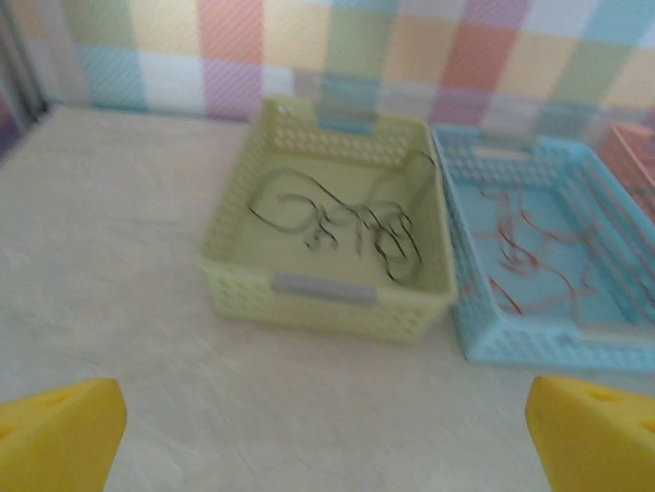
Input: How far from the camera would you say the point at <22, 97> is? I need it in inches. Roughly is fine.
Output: It's roughly 23 in from the lens.
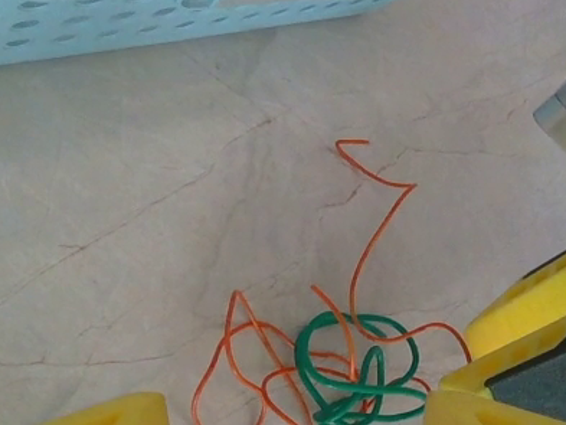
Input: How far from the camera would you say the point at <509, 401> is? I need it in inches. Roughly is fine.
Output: It's roughly 7 in from the lens.
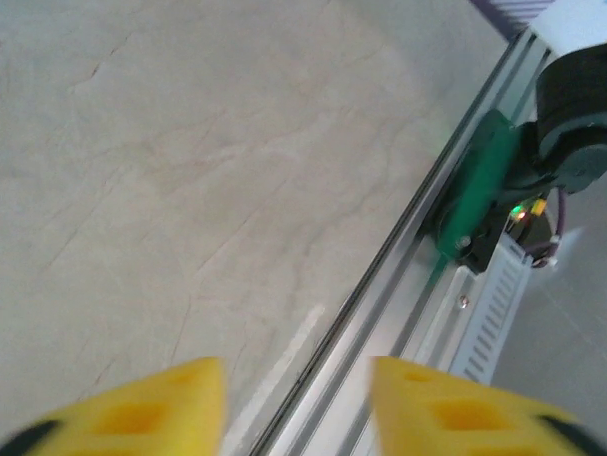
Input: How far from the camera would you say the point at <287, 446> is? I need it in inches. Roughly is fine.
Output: It's roughly 9 in from the lens.
